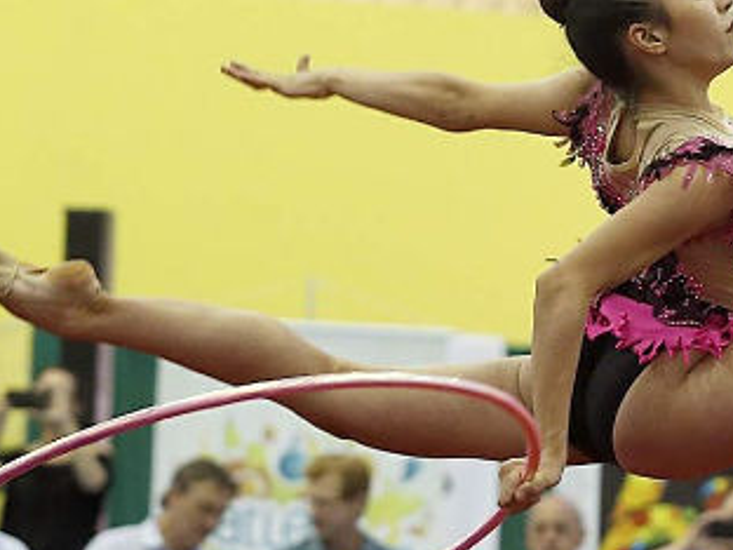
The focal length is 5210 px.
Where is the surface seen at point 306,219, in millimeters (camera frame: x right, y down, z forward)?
(-290, -268, 25297)

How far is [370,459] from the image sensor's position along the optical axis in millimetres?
17765

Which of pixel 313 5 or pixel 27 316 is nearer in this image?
pixel 27 316

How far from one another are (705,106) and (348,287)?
54.9 feet

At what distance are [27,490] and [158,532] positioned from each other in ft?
6.75

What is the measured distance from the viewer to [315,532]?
1733 cm

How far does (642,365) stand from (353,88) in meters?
1.15

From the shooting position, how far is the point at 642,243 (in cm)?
796

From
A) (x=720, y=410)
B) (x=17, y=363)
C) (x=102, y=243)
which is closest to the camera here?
(x=720, y=410)

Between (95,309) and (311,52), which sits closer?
(95,309)

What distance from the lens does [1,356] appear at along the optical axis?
2421cm

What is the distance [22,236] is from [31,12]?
3.65ft

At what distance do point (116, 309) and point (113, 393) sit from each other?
419 inches

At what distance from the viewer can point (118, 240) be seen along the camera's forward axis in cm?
2503

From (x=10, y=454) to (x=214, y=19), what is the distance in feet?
21.0

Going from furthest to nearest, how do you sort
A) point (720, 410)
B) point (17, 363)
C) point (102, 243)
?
point (17, 363) → point (102, 243) → point (720, 410)

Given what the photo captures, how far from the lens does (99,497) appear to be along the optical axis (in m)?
18.9

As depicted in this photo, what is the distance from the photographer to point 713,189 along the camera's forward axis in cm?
803

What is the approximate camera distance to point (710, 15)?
8.31m

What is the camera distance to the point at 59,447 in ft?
28.4

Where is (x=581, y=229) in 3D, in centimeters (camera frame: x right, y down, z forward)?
(107, -23, 2592)

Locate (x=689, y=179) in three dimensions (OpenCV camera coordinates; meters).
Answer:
(0.50, -0.15, 8.02)
